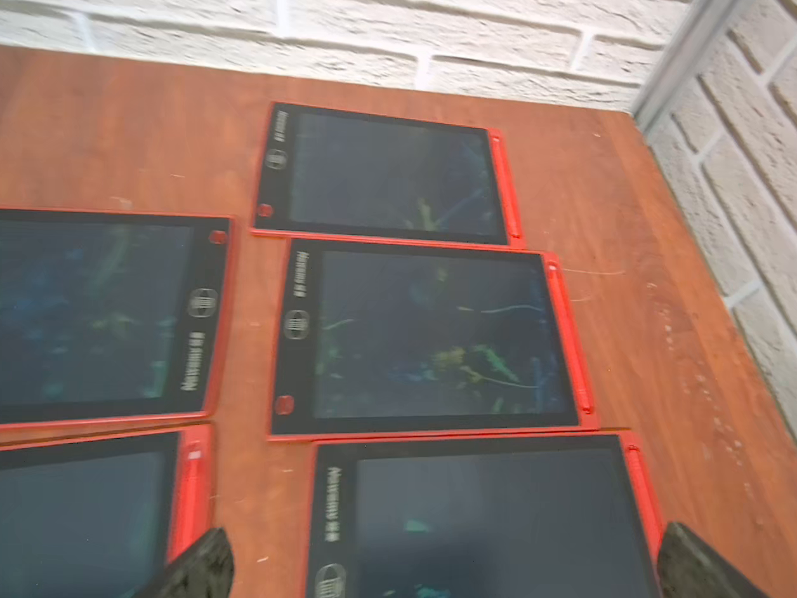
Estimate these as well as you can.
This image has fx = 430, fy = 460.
The arm's lateral step to align the jaws with the writing tablet at (9, 543) is 21 centimeters to the left.
The along-axis distance from the fingertips to the writing tablet at (9, 543) works out to 7 centimeters.
